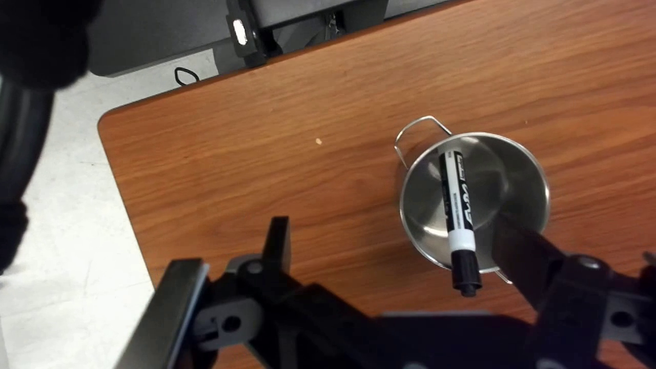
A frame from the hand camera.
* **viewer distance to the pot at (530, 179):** 25.4 centimetres
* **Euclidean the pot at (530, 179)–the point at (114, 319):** 147.5 centimetres
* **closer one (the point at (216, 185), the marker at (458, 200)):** the marker at (458, 200)
